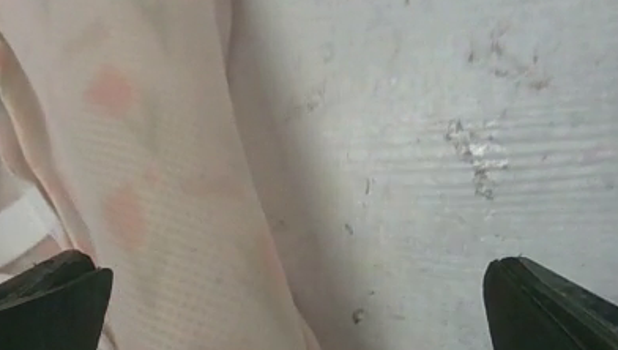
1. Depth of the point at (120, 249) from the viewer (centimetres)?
It's roughly 21.6 centimeters from the lens.
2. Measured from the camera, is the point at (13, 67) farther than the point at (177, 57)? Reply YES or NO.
YES
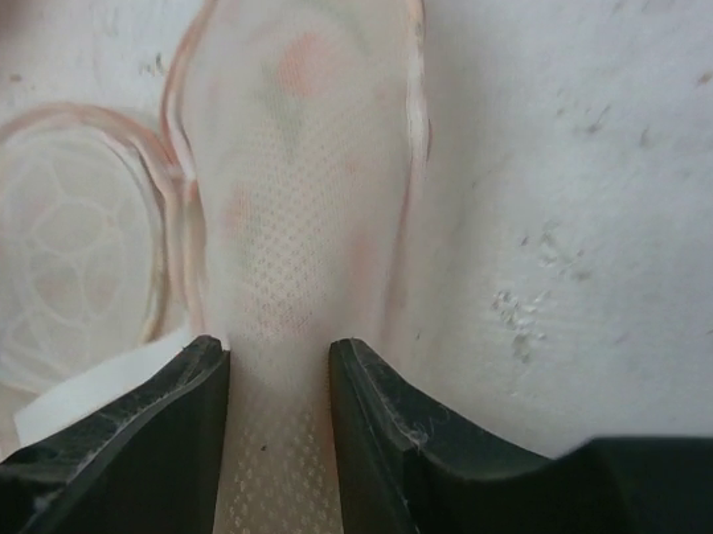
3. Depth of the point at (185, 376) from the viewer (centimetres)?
It's roughly 10.7 centimeters from the lens.
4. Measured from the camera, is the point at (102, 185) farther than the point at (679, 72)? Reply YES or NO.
YES
